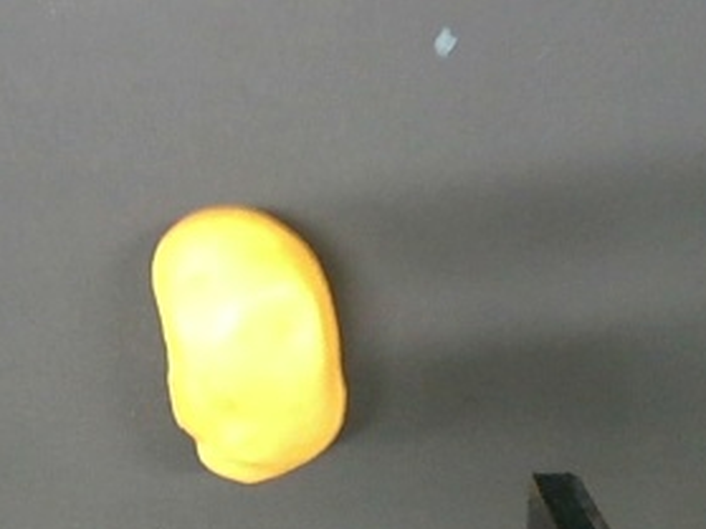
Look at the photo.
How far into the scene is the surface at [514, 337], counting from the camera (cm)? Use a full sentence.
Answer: From the viewpoint of this photo, the surface at [514, 337] is 35.6 cm away.
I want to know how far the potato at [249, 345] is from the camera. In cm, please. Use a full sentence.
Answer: The estimated depth of the potato at [249, 345] from the camera is 30.8 cm.
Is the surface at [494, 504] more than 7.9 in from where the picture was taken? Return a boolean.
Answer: true
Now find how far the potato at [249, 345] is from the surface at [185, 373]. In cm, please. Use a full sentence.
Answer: distance from the surface at [185, 373] to the potato at [249, 345] is roughly 2.4 cm
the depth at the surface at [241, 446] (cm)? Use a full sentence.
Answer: The distance from the camera to the surface at [241, 446] is 31.7 cm.
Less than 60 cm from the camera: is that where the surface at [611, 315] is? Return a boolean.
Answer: true
